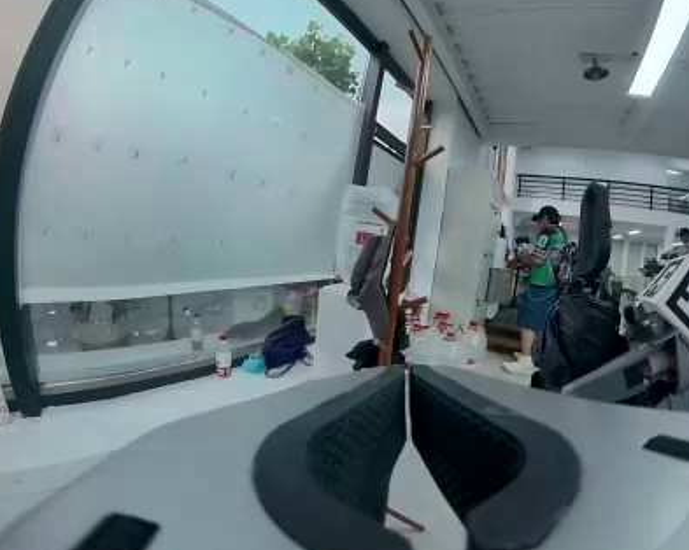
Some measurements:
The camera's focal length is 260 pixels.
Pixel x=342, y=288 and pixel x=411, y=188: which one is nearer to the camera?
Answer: pixel x=411, y=188
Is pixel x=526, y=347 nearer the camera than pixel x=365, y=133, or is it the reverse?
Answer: pixel x=365, y=133
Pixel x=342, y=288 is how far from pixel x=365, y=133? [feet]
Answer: roughly 3.8 feet
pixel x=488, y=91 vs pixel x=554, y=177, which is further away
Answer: pixel x=554, y=177
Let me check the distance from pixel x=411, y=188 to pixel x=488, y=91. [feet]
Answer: roughly 9.0 feet
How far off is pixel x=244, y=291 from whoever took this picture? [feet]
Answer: roughly 4.9 feet
